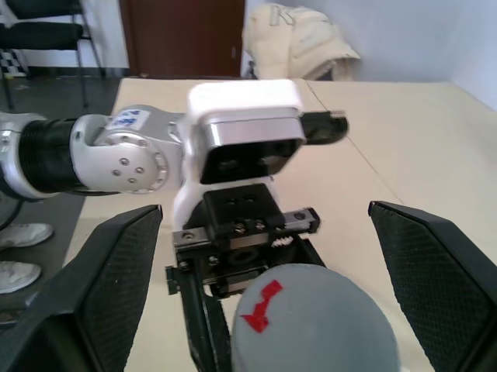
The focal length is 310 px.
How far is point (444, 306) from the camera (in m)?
0.067
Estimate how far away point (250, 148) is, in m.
0.118
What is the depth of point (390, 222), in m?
0.089
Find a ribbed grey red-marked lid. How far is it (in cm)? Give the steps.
Position in the image: (323, 325)
Opposite edges: (234, 318), (385, 318)
Apparent size = 385 - 234 = 151 px
Actual size ≈ 4.1 cm
Depth = focal length · actual size / apparent size = 310 · 4.1 / 151 = 8.4 cm
